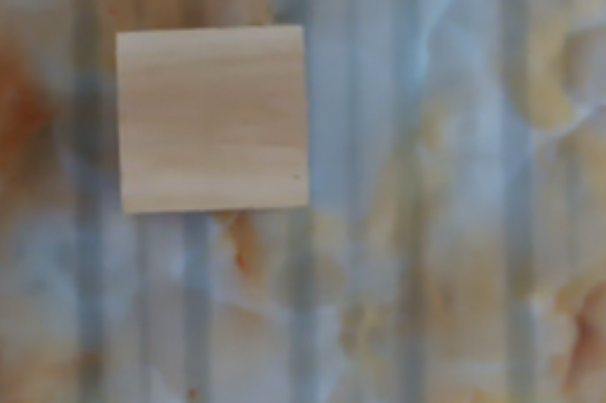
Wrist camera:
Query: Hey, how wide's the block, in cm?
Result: 6.0
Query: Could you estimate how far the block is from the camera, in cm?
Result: 33.6
